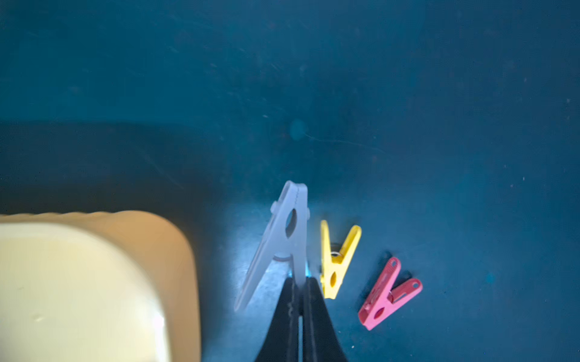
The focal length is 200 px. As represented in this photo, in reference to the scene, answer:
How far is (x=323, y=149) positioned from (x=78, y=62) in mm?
182

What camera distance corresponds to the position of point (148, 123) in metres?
0.15

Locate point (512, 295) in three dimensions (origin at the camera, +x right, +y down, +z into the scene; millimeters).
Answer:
(202, 99, 184)

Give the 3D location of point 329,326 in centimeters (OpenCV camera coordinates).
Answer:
(1.3, 4.5, 6.6)

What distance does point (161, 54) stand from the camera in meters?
0.14

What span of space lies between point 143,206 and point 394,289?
209 millimetres

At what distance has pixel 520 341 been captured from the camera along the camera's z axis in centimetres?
18.8

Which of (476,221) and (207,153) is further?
(476,221)

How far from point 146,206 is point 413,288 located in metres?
0.22

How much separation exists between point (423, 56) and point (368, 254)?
0.509ft

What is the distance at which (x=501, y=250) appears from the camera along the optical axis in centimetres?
18.0

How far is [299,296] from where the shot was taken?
0.281ft

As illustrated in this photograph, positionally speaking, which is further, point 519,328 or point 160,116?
point 519,328

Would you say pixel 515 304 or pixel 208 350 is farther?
pixel 515 304

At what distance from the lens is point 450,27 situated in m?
0.16

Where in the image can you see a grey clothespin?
(288, 232)

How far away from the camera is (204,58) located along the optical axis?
147 mm

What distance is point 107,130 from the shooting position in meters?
0.14
